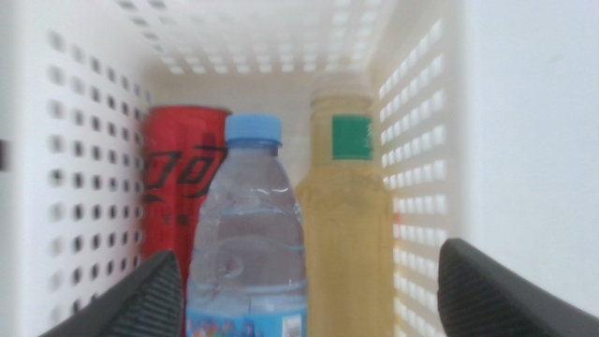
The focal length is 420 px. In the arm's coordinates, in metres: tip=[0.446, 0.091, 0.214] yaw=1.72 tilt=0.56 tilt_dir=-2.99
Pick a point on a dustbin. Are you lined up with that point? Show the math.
Dustbin: pixel (84, 140)
Spot straight below the gripper: (313, 260)
Offset right in the image ≈ -0.114 m
Offset up in the image ≈ 0.065 m
Image right, in the arm's axes = (cos(yaw), sin(yaw)) = (cos(1.72), sin(1.72)) = (-0.149, 0.989)
Image up, in the arm's axes = (-sin(yaw), cos(yaw)) = (-0.989, -0.149)
Move = offset right × image right + offset up × image up = -0.114 × (-0.149, 0.989) + 0.065 × (-0.989, -0.149) = (-0.047, -0.122) m
Goal = tip + move = (0.446, 0.091) + (-0.047, -0.122) = (0.399, -0.031) m
Length of the move = √((-0.047)² + (-0.122)²) = 0.131 m
Lined up (within 0.02 m)? 0.131 ≥ 0.02, so no
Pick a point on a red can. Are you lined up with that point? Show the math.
Red can: pixel (178, 196)
Spot straight below the gripper: (313, 260)
Offset right in the image ≈ -0.080 m
Offset up in the image ≈ 0.040 m
Image right, in the arm's axes = (cos(yaw), sin(yaw)) = (cos(1.72), sin(1.72)) = (-0.149, 0.989)
Image up, in the arm's axes = (-sin(yaw), cos(yaw)) = (-0.989, -0.149)
Move = offset right × image right + offset up × image up = -0.080 × (-0.149, 0.989) + 0.040 × (-0.989, -0.149) = (-0.028, -0.085) m
Goal = tip + move = (0.446, 0.091) + (-0.028, -0.085) = (0.418, 0.006) m
Length of the move = √((-0.028)² + (-0.085)²) = 0.089 m
Lined up (within 0.02 m)? 0.089 ≥ 0.02, so no
